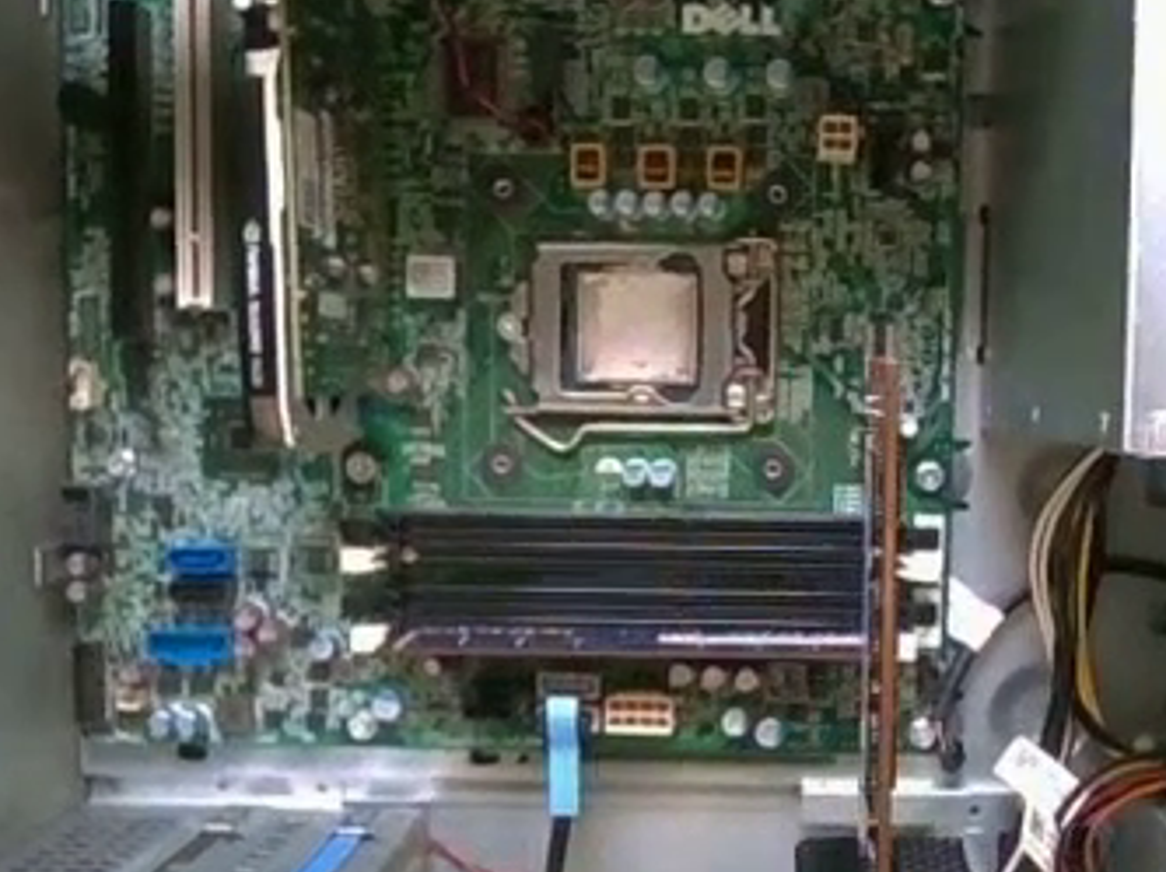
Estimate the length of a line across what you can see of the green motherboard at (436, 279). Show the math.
True size ≈ 24.4 cm
Edge pixels: (72, 274), (958, 288)
Size in the image = √((958 - 72)² + (288 - 274)²) = 886 px
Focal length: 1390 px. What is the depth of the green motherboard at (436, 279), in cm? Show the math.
Depth = focal length · true size / size in the image = 1390 · 24.4 / 886 = 38.3 cm
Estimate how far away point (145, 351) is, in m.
0.381
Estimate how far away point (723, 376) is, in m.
0.378
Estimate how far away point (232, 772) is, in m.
0.401
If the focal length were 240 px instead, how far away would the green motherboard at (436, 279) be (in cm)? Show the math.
Depth = focal length · true size / size in the image = 240 · 24.4 / 886 = 6.6 cm
